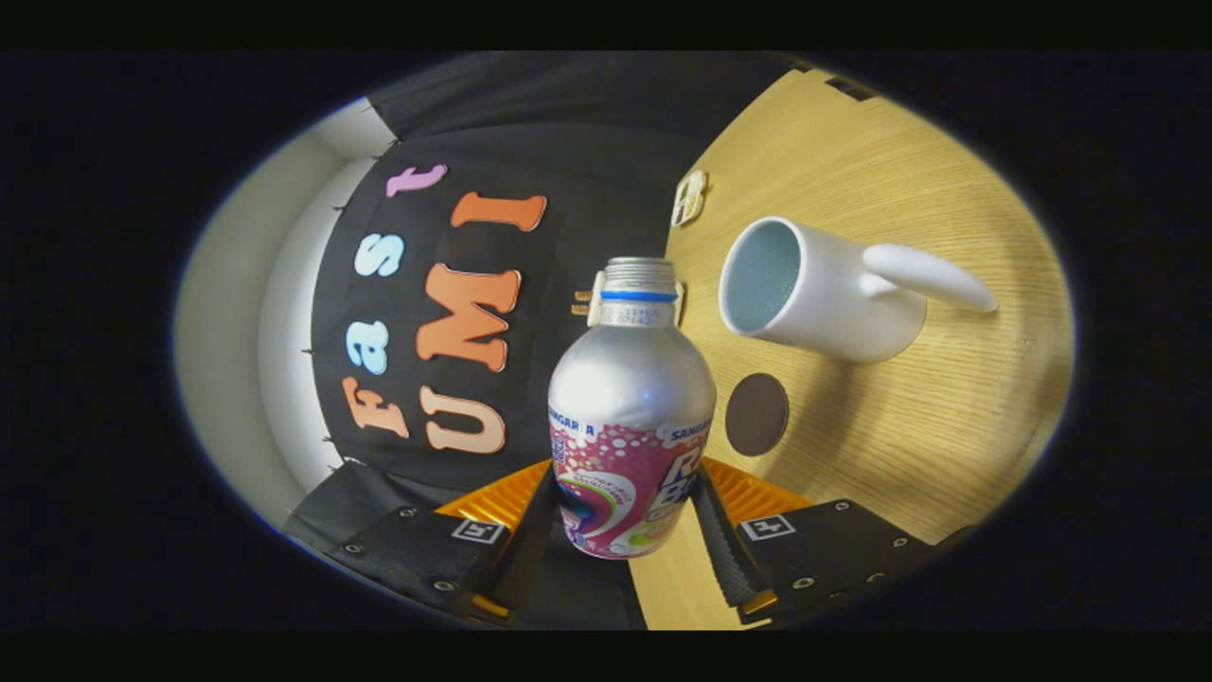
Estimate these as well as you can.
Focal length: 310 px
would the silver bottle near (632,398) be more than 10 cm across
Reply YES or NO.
NO.
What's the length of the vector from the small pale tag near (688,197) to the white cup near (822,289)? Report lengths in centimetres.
45.9 cm.
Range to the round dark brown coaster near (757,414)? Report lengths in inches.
10.3 in.
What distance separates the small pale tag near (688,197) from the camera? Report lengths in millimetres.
465 mm.
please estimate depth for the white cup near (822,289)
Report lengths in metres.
0.106 m.
